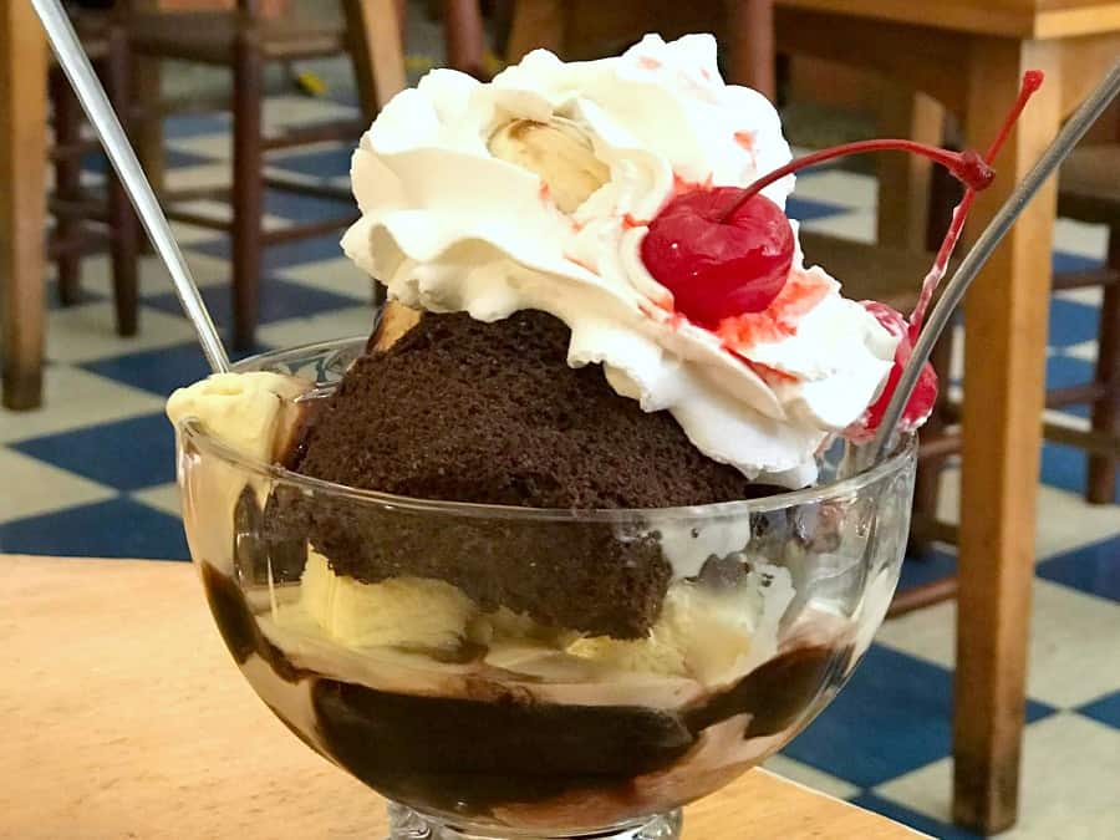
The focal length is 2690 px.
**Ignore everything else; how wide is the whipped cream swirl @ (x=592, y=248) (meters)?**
0.065 meters

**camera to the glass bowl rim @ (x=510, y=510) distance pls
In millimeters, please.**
438 millimeters

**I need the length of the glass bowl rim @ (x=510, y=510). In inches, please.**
4.8 inches

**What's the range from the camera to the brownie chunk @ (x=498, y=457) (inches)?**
18.3 inches

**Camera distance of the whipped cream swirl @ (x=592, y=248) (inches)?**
19.1 inches

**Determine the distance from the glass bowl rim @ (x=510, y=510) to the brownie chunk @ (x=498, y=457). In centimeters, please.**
2.8 centimeters

